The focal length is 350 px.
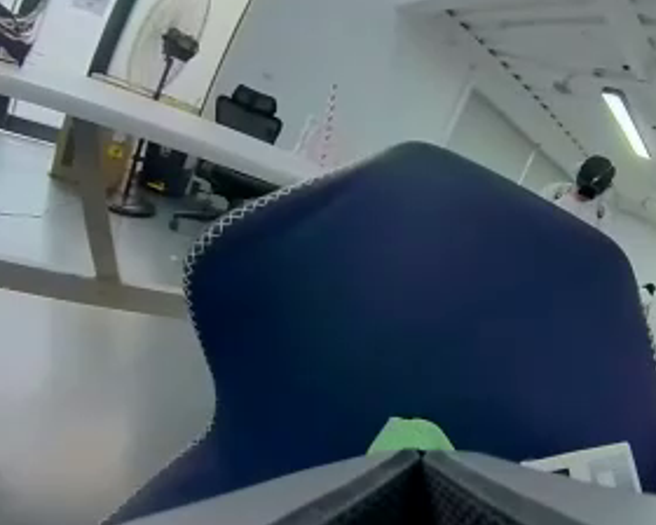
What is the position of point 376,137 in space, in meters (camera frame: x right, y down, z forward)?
(0.456, -1.280, 3.475)

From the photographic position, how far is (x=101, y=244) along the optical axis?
56.3 centimetres

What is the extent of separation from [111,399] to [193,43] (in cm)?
196.6

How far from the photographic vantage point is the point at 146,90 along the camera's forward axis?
282.2 cm

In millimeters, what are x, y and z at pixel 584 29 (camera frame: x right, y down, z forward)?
(1919, -1921, 2045)

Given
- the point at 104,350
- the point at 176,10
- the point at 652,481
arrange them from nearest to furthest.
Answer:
1. the point at 652,481
2. the point at 104,350
3. the point at 176,10

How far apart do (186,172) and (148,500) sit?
2.756m

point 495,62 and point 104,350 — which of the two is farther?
point 495,62

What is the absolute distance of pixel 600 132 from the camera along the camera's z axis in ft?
11.522

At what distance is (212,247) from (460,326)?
0.710 feet

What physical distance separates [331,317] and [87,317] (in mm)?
1455

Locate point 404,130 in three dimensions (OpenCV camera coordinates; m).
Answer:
(0.763, -1.409, 3.549)

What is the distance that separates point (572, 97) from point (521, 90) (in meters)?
0.673

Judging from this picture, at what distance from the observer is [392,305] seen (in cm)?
29.4

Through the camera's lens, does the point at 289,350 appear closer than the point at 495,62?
Yes

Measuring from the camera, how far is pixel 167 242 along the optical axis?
2.131 meters

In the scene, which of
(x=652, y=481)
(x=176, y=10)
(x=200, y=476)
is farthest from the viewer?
(x=176, y=10)

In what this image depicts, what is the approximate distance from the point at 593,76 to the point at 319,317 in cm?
380.6

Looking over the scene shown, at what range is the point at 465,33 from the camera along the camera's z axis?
3.169 metres

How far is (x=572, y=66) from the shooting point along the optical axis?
2.631 meters

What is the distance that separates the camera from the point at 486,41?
3185mm

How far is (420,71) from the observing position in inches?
131.11

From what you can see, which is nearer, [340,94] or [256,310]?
[256,310]
